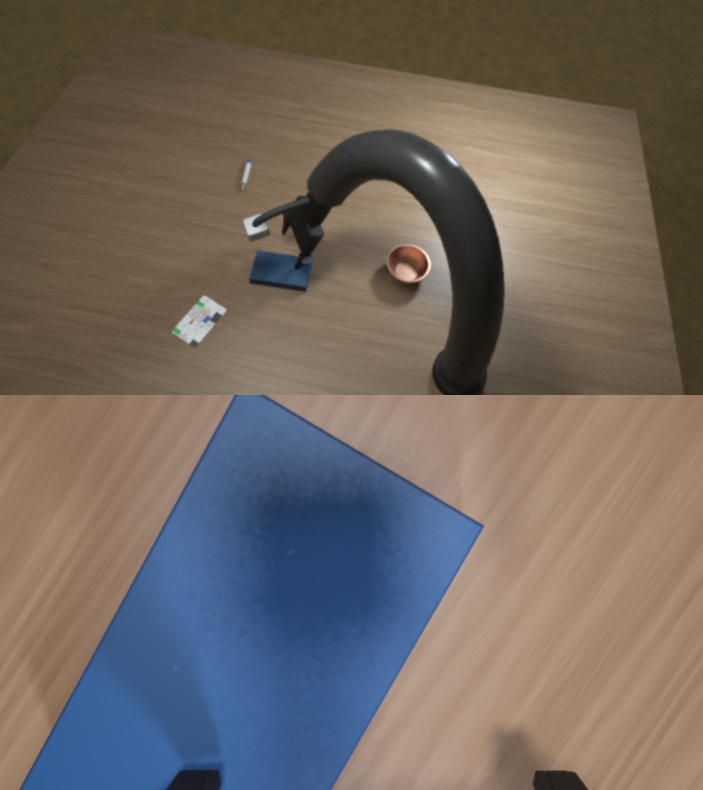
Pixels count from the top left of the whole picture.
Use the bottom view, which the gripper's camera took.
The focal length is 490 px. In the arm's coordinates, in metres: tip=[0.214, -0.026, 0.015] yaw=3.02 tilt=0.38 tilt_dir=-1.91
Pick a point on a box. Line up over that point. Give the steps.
Box: at (253, 639)
Going straight down, the gripper lands at: (368, 727)
Gap right in the picture ≈ -0.028 m
Gap up in the picture ≈ 0.030 m
Picture right, in the arm's axes = (cos(yaw), sin(yaw)) = (cos(3.02), sin(3.02)) = (-0.993, 0.121)
Picture up, in the arm's axes = (-sin(yaw), cos(yaw)) = (-0.121, -0.993)
Move = gap right * picture right + gap up * picture up = -0.028 * (-0.993, 0.121) + 0.030 * (-0.121, -0.993) = (0.024, -0.033) m
Target = tip + move = (0.214, -0.026) + (0.024, -0.033) = (0.238, -0.059) m
Distance to move = sqrt(0.024^2 + (-0.033)^2) = 0.041 m
Lined up to begin with (within 0.02 m)? 0.041 >= 0.02, so no
